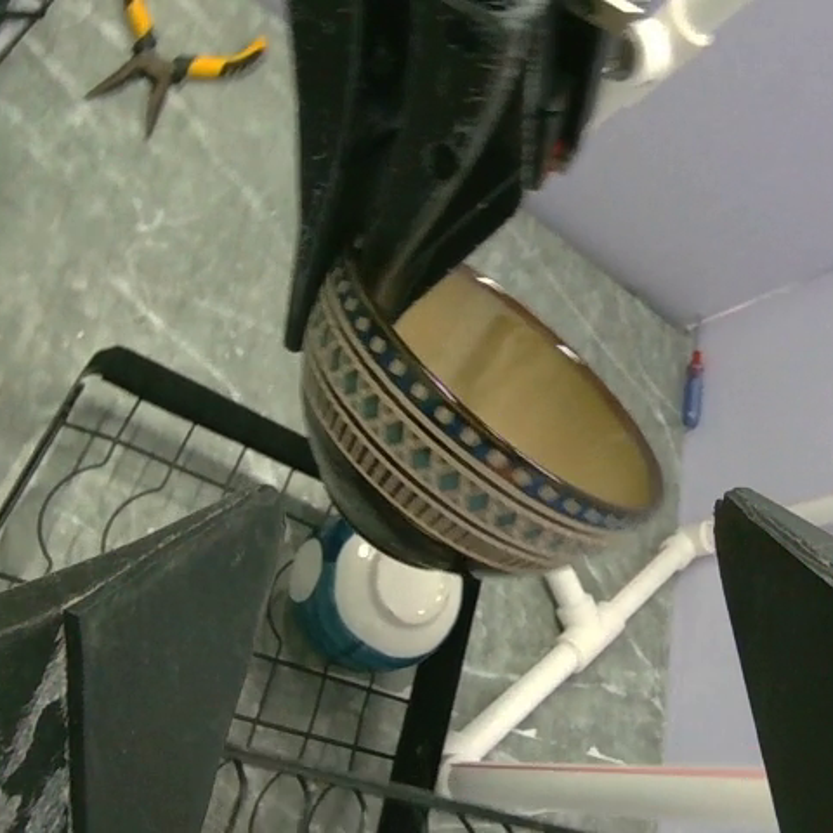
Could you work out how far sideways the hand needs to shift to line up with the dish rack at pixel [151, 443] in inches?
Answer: 9.3 to the left
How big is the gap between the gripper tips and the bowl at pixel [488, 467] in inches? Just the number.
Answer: 0.7
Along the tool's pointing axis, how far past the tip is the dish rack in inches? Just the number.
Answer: 8.4
